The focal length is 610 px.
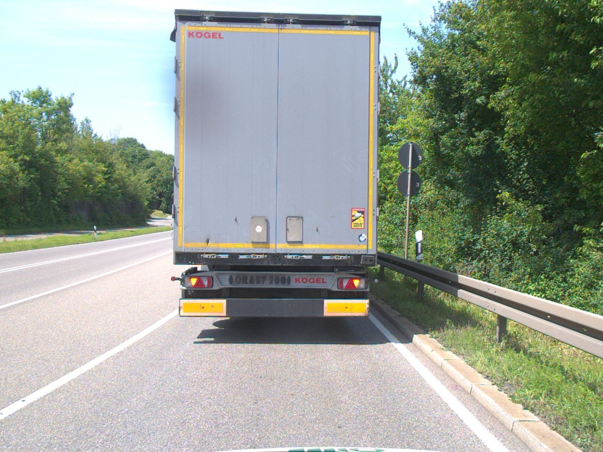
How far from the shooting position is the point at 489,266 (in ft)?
47.7

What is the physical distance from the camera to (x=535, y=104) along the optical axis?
1097 centimetres

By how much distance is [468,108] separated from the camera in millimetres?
13986

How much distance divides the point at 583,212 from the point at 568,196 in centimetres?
41

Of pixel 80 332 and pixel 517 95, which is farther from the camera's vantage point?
pixel 517 95

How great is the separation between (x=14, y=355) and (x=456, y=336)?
518 cm

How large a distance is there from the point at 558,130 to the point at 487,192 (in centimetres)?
246

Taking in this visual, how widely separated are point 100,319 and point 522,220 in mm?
7898

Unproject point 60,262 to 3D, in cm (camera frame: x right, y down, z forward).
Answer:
(-845, 121, 2135)

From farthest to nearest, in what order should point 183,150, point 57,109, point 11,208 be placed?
1. point 57,109
2. point 11,208
3. point 183,150

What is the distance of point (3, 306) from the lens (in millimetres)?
10503

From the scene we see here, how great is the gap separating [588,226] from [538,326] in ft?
17.8

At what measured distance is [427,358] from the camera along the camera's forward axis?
7.03m

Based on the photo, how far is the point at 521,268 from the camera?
12.2m

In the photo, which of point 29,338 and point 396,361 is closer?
point 396,361

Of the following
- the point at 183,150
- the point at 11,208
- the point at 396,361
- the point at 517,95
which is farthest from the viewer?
the point at 11,208

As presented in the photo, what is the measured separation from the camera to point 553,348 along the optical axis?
6755mm

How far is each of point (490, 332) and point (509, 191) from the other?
317 inches

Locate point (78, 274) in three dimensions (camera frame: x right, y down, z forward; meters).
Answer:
(-6.25, 1.28, 17.07)

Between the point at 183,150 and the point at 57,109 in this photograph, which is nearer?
the point at 183,150

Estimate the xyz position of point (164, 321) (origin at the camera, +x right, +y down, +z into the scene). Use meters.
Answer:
(-2.08, 1.38, 9.23)

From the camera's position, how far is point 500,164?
1452 cm

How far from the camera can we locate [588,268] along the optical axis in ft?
31.4
